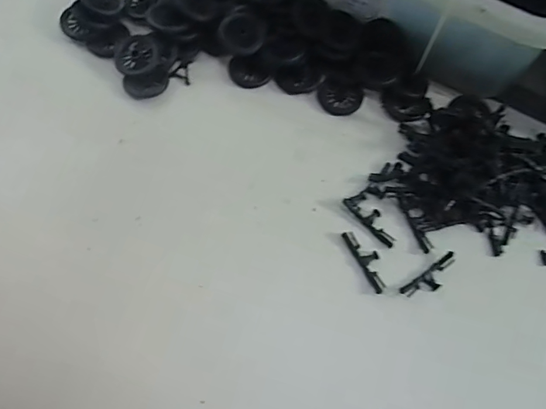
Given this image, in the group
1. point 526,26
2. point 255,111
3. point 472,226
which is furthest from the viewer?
point 255,111

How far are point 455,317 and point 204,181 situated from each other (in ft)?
0.679

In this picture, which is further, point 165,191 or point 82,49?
point 82,49

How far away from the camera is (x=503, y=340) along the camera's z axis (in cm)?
32.1

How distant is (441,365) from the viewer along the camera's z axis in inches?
12.39

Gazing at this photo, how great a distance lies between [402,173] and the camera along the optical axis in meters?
0.360

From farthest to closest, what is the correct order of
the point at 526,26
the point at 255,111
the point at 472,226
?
the point at 255,111, the point at 472,226, the point at 526,26

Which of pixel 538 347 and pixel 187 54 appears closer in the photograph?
pixel 538 347

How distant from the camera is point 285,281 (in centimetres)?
34.2

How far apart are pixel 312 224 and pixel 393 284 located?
7.2 centimetres

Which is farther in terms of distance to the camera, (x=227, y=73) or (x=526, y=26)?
(x=227, y=73)

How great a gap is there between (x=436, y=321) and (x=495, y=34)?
0.209 meters

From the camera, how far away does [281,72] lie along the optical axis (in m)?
0.394

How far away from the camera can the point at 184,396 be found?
32.4 centimetres

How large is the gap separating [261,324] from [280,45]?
0.744 ft

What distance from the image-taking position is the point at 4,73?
0.389 metres

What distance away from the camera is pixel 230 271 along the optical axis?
347 mm

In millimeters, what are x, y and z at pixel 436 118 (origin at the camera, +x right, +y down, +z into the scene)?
(131, -69, 375)

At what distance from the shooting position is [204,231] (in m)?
0.351

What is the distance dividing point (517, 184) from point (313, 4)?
8.32 inches

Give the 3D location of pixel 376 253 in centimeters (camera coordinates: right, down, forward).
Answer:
(7.5, 3.6, 33.9)

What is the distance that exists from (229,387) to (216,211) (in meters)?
0.127

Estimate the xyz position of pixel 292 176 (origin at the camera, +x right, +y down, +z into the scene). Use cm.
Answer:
(1.6, -2.2, 36.6)
